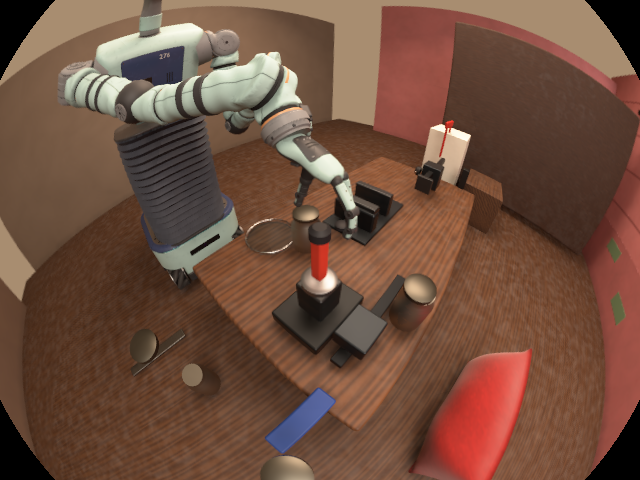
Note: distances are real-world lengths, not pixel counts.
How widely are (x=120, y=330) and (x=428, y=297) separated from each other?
1.141 m

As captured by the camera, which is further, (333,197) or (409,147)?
(409,147)

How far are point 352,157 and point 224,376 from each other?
6.056ft

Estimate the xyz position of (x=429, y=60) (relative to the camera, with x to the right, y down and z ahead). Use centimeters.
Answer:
(126.0, -206.5, 163.8)

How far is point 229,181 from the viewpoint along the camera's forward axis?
58.80 inches

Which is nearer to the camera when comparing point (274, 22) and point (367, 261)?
point (367, 261)

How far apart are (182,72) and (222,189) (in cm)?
104.4

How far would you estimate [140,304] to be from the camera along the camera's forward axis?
70.2 centimetres

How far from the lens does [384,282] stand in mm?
578

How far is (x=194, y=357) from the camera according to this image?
22.89 inches

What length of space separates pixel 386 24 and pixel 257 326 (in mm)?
3233

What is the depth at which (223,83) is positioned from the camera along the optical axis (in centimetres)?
20.3

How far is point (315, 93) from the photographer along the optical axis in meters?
2.584

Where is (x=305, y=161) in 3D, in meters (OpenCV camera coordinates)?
(-0.017, -0.091, 0.239)

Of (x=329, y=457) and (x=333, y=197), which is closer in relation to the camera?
(x=329, y=457)

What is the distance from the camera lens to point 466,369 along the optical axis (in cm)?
44.3

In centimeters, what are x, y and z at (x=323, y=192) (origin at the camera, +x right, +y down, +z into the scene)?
(1.5, -20.8, 92.8)

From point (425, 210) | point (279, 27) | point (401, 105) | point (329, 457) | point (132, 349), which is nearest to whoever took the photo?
point (132, 349)

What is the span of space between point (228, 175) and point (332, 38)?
8.717 ft

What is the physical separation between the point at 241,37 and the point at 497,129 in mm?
2469

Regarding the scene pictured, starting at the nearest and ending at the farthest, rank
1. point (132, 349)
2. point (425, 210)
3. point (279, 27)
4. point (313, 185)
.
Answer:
point (132, 349) → point (425, 210) → point (313, 185) → point (279, 27)

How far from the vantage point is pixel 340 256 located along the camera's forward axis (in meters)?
0.650

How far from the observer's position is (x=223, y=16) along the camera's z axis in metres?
1.116
